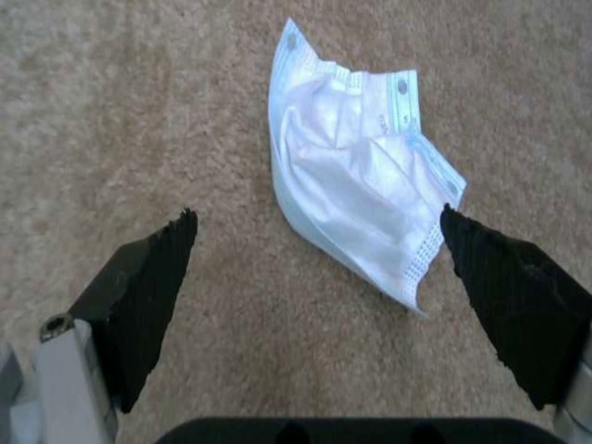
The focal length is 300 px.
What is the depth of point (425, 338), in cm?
15.0
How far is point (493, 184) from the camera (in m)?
0.187
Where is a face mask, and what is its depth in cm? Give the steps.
Position in the image: (361, 192)
Opposite edges: (269, 131), (457, 208)
Apparent size = sqrt((457 - 269)**2 + (208 - 131)**2) = 203 px
Real size ~ 10.6 cm
Distance from the camera = focal length * real size / apparent size = 300 * 10.6 / 203 = 15.7 cm
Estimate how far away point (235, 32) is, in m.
0.181
